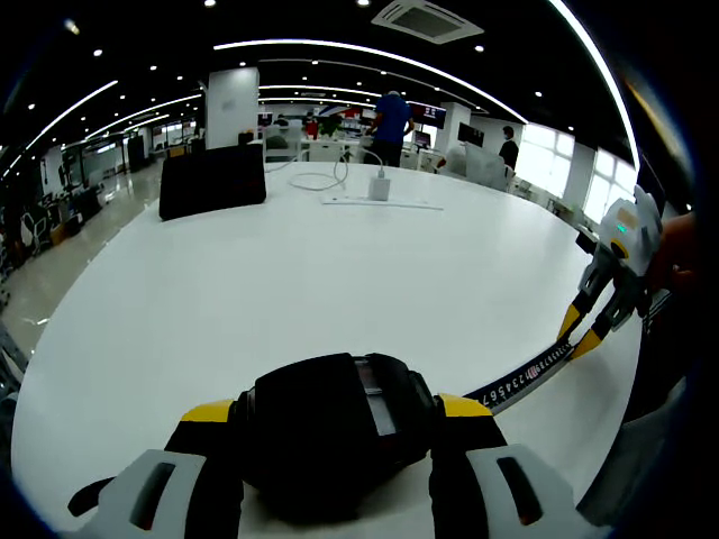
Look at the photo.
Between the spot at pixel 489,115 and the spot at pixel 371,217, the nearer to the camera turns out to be the spot at pixel 371,217.
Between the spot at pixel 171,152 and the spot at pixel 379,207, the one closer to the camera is the spot at pixel 379,207.
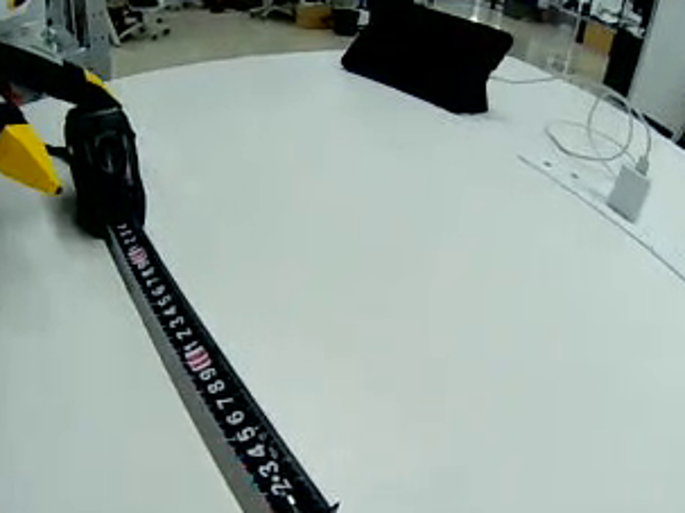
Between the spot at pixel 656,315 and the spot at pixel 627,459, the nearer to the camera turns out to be the spot at pixel 627,459.
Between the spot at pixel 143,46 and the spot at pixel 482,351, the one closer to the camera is the spot at pixel 482,351.
